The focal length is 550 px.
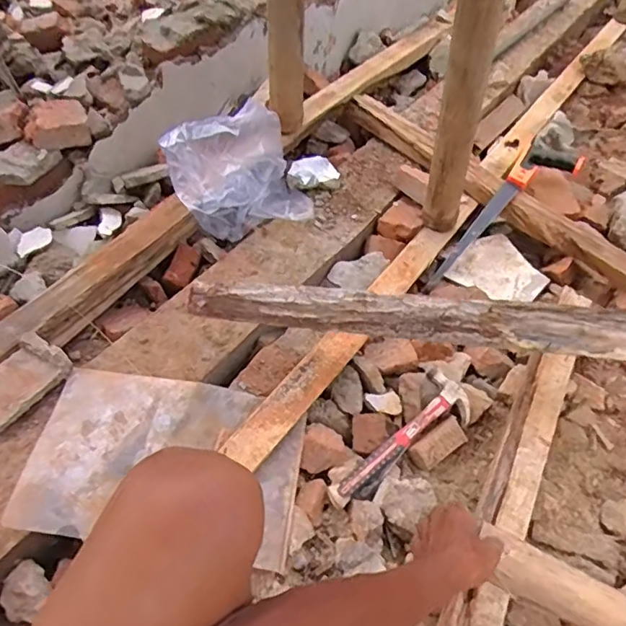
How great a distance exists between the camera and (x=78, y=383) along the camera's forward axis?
810 millimetres

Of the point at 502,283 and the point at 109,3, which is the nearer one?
the point at 502,283

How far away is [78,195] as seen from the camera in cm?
108.1

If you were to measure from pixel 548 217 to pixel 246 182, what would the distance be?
590 millimetres

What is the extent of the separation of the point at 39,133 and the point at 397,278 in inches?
27.45

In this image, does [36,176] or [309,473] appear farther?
[36,176]

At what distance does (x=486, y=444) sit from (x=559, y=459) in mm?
103

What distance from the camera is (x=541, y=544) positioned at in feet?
2.41

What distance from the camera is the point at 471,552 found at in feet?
1.78

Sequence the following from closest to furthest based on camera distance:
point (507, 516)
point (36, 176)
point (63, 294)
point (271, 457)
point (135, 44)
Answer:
point (507, 516) < point (271, 457) < point (63, 294) < point (36, 176) < point (135, 44)

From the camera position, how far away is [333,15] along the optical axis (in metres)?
1.45

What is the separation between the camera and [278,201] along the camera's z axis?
1.14m

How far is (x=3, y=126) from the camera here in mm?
1053

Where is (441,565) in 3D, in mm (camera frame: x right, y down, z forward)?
(116, 229, 502)

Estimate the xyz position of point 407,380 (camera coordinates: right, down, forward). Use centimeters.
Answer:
(15.2, 10.9, 89.3)

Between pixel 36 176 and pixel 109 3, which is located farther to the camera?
pixel 109 3

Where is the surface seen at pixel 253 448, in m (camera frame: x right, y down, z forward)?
(-0.081, 0.186, 0.757)

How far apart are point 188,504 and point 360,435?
528 millimetres

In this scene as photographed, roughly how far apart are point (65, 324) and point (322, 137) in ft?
2.56

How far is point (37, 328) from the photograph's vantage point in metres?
0.85

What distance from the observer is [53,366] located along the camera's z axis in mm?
805

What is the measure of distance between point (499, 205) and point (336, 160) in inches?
15.50

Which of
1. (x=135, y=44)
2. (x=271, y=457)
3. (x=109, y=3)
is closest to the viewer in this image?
(x=271, y=457)
